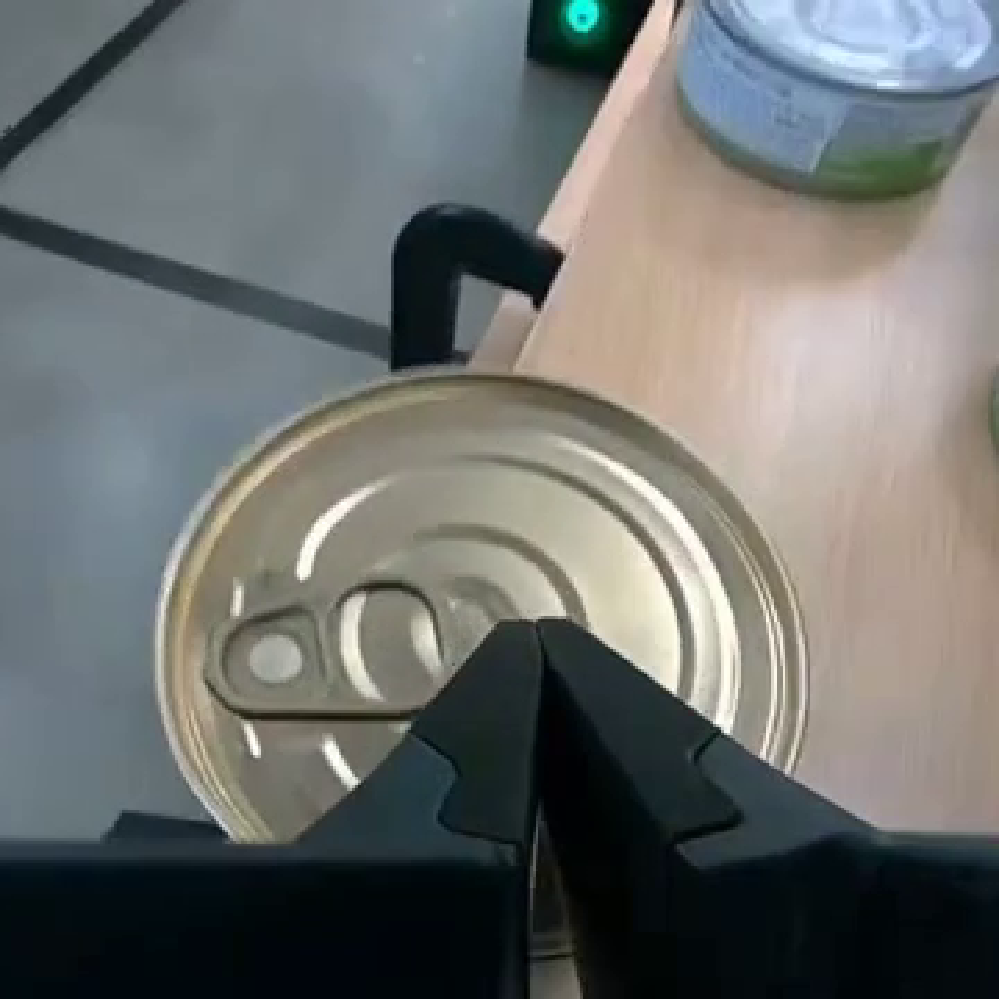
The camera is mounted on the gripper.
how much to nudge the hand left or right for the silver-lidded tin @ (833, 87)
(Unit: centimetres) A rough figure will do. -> About 8 cm to the right, I think.
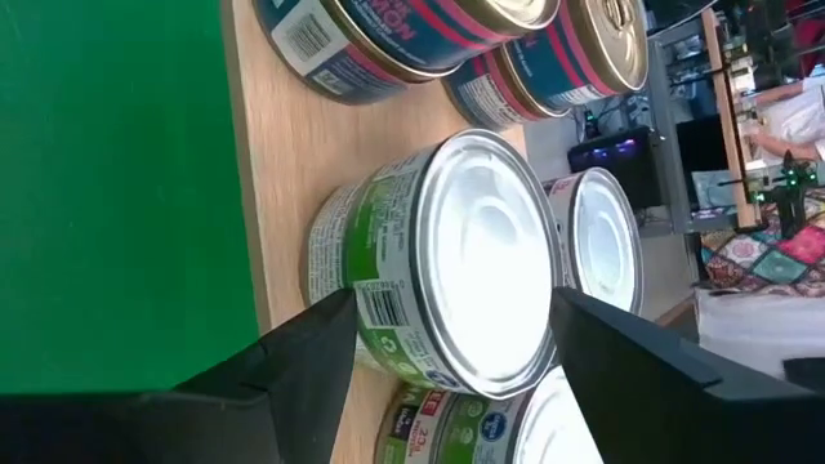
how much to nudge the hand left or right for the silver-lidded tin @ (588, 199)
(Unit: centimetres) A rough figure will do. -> About 7 cm to the right, I think.
